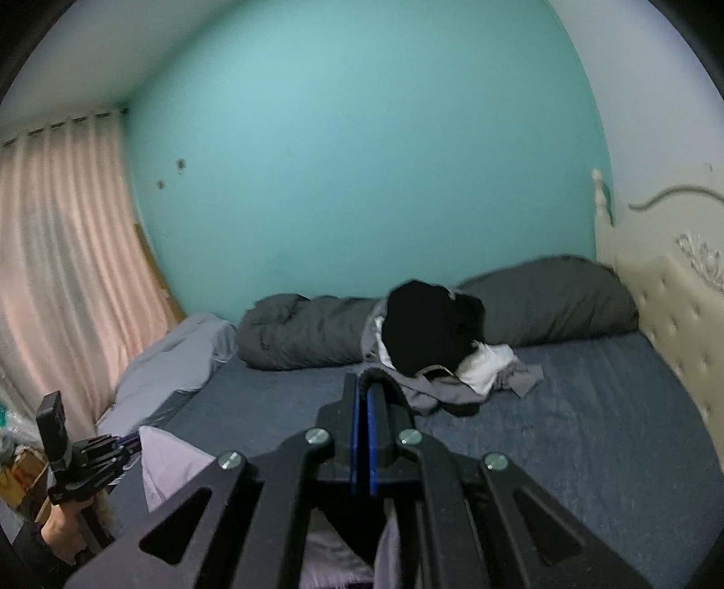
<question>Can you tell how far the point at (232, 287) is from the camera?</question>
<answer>163.3 cm.</answer>
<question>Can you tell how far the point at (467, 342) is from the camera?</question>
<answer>78.8 cm.</answer>
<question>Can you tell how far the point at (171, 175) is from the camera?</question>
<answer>138.2 cm.</answer>
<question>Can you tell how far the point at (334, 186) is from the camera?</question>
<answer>120.8 cm.</answer>
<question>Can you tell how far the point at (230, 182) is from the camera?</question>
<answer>132.1 cm.</answer>
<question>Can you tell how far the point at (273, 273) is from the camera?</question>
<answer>150.1 cm.</answer>
